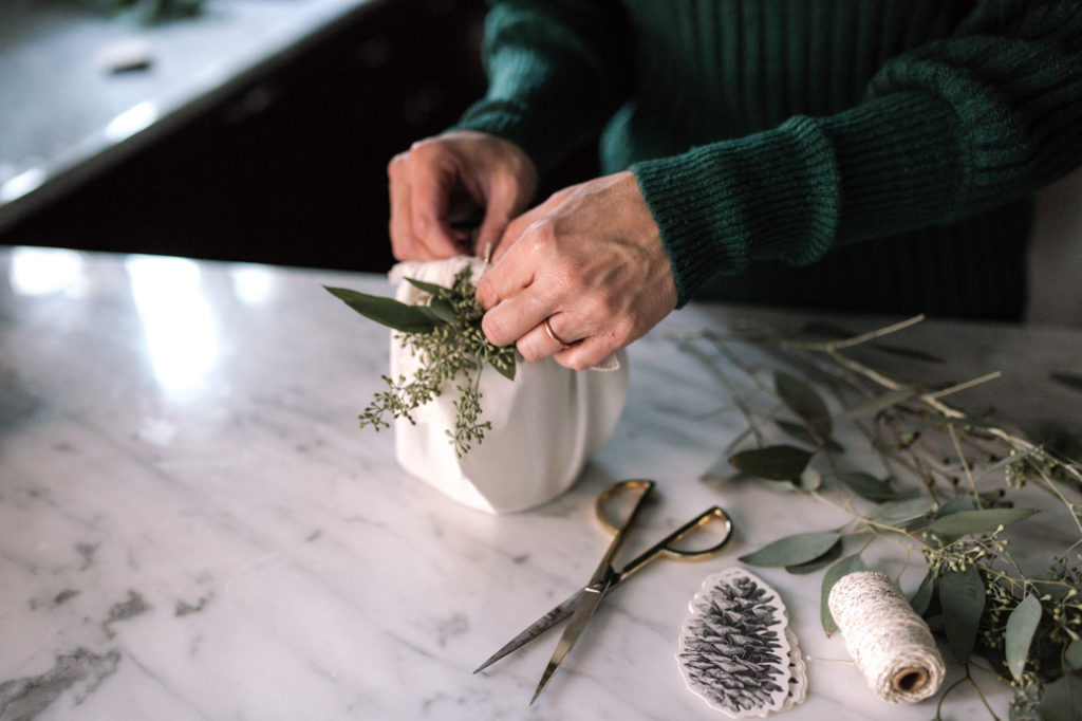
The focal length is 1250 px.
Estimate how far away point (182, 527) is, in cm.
75.2
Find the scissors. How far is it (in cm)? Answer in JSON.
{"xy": [611, 574], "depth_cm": 69.5}
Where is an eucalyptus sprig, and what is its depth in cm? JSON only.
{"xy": [435, 354], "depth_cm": 69.9}
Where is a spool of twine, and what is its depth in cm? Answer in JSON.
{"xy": [887, 638], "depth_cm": 61.1}
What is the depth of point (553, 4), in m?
0.977
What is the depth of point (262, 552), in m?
0.732
